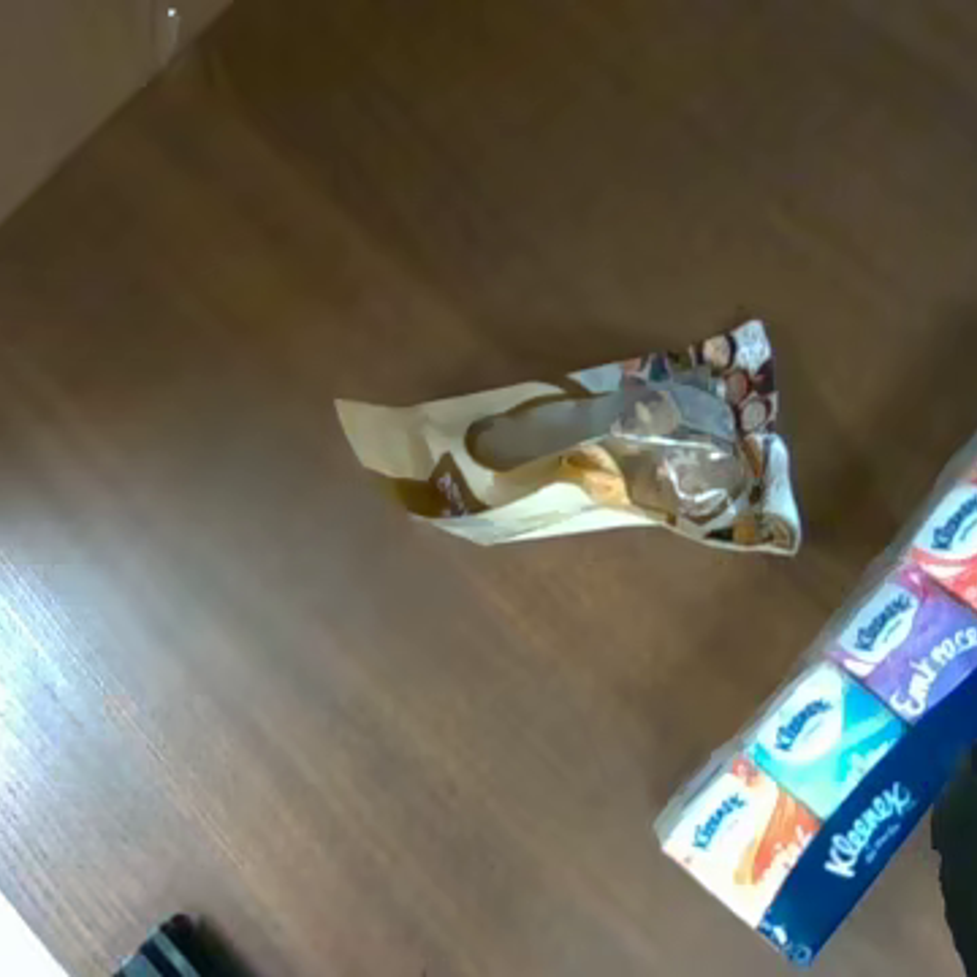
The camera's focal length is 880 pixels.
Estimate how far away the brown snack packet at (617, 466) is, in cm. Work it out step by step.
Physical size: about 17.5 cm
Opposite edges: (409, 508), (779, 435)
Size in the image = sqrt((779 - 409)^2 + (508 - 435)^2) = 377 px
Distance = focal length * physical size / size in the image = 880 * 17.5 / 377 = 40.8 cm
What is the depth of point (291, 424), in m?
0.473
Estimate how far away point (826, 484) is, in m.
0.441
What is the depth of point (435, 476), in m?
0.431
